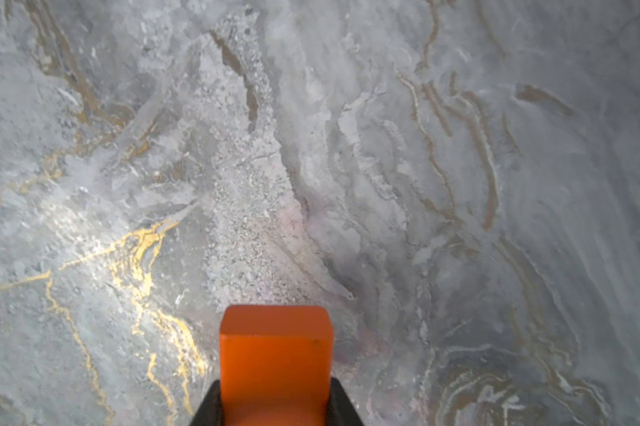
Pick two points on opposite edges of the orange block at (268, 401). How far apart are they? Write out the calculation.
True size ≈ 2.7 cm
Opposite edges: (222, 401), (327, 401)
Apparent size = 327 − 222 = 105 px
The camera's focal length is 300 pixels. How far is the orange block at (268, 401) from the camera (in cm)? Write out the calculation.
Depth = focal length × true size ÷ apparent size = 300 × 2.7 ÷ 105 = 7.7 cm
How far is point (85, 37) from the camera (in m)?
0.12
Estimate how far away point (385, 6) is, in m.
0.11
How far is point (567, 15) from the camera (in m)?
0.11
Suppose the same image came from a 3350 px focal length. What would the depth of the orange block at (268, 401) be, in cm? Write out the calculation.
Depth = focal length × true size ÷ apparent size = 3350 × 2.7 ÷ 105 = 86.1 cm
